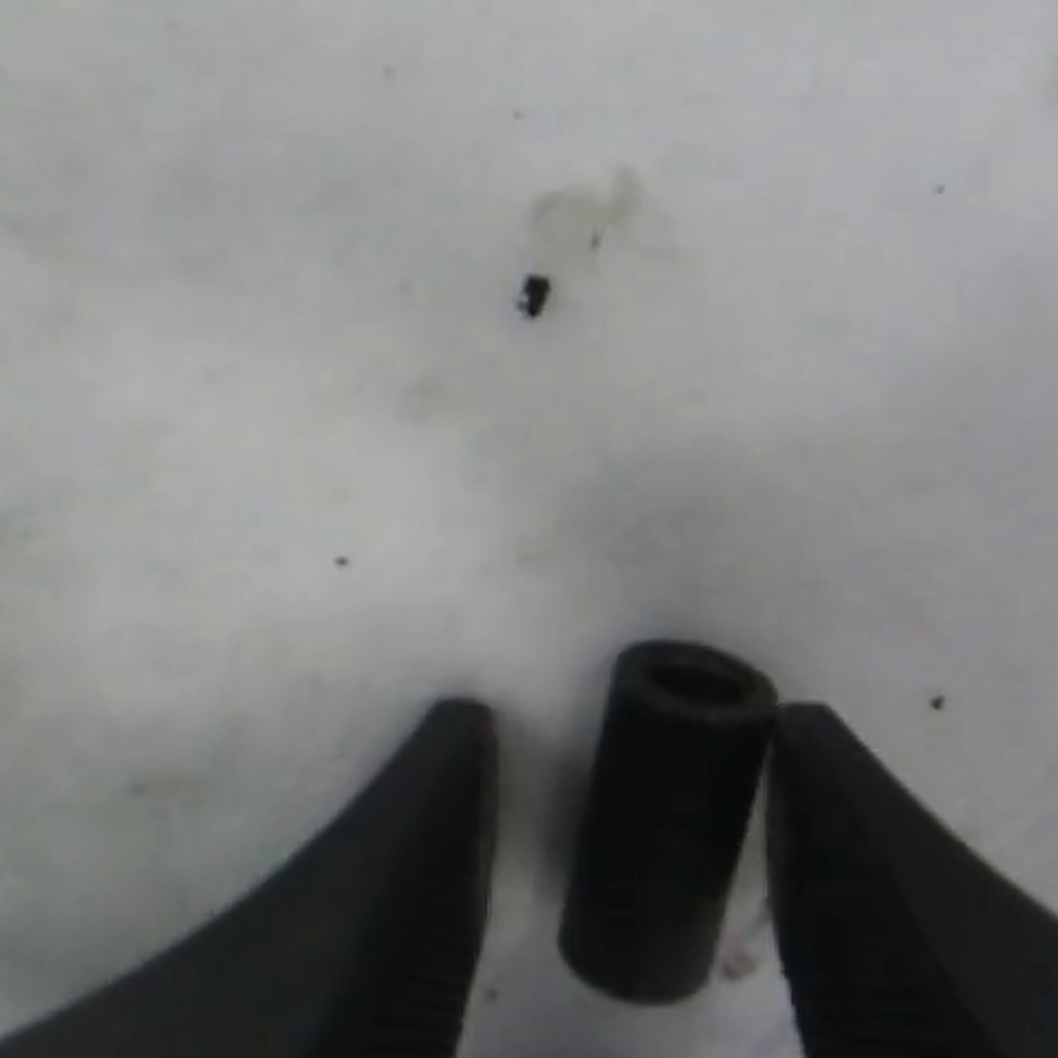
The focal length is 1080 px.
Query: How much is the width of the upright black sleeve at column 673, row 814 (meters)? A rough figure will do. Number only.
Result: 0.02
Query: Longest side of the upright black sleeve at column 673, row 814 — how long (meters)? A rough figure will do. Number only.
Result: 0.04
Query: How far away from the viewer does the upright black sleeve at column 673, row 814 sit (meters)? A rough figure will do. Number only.
Result: 0.11
